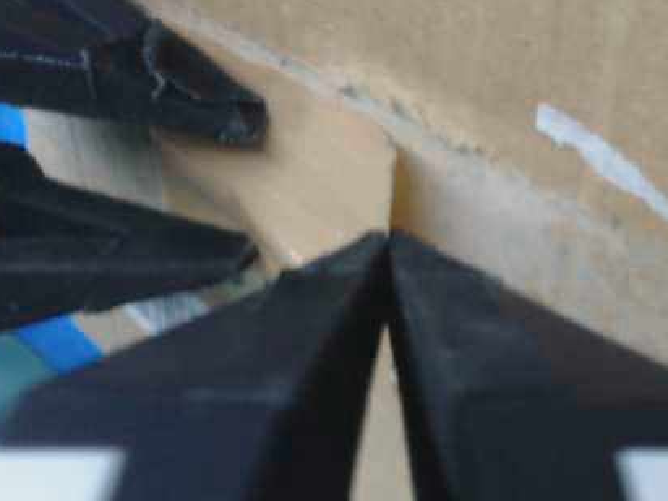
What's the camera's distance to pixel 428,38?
0.130 m
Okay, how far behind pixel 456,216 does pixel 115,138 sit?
0.073 m
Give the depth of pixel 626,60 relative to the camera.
0.108 m
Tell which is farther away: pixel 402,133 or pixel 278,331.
Pixel 402,133
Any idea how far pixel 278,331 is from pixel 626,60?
0.048 m
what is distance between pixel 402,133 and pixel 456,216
0.013 m
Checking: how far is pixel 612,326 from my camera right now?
0.122 m
